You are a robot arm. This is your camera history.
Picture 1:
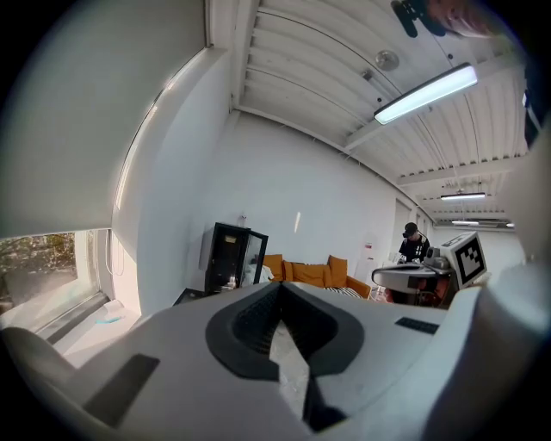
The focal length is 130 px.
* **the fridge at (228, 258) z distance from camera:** 1.42 m
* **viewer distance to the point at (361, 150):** 2.14 m
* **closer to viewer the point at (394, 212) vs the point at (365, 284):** The point at (365, 284)
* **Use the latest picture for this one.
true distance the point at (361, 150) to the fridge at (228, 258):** 2.97 m
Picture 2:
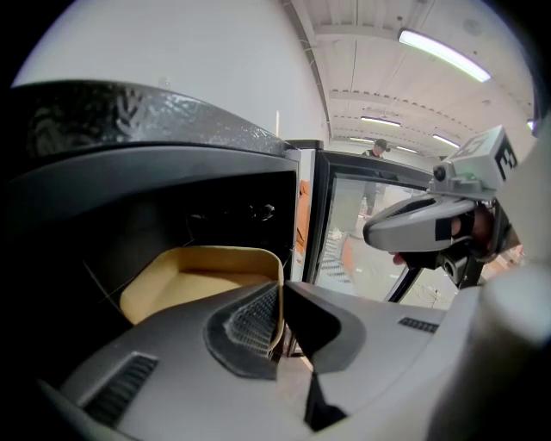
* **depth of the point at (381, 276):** 0.28 m
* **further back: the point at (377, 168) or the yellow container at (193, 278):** The point at (377, 168)
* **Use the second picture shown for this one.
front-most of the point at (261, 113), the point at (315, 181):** The point at (315, 181)
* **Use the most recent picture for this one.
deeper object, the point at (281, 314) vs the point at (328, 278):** The point at (328, 278)
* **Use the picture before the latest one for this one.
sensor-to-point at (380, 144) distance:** 1.84 m
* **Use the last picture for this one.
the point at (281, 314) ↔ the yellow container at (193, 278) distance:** 0.13 m
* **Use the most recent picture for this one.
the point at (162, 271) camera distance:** 0.14 m
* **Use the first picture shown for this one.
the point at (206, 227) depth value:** 1.59 m
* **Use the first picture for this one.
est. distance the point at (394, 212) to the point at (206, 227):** 4.16 m
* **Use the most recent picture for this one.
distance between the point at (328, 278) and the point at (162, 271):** 0.34 m
